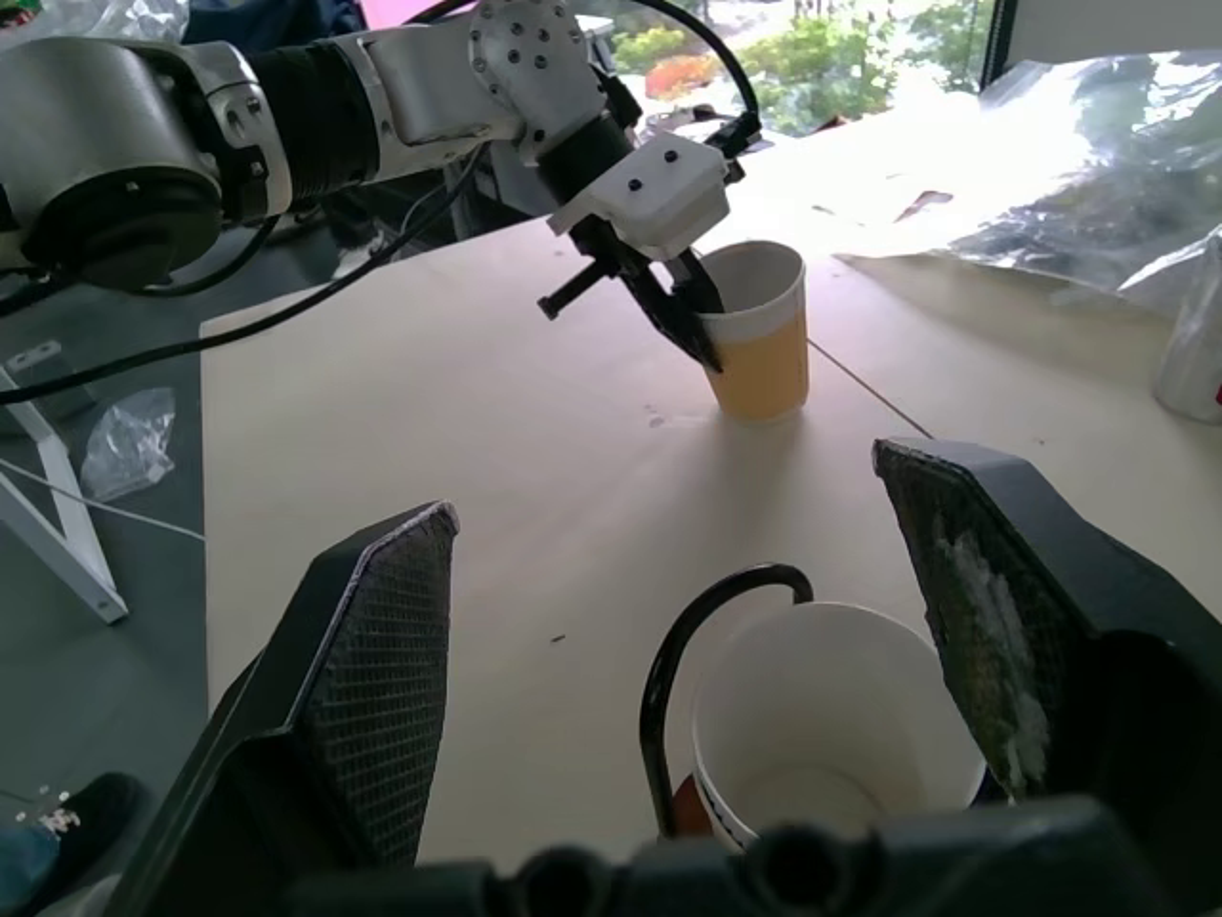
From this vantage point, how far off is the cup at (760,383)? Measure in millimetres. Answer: Close to 431 millimetres.
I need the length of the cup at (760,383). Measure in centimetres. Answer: Estimated 10.5 centimetres.
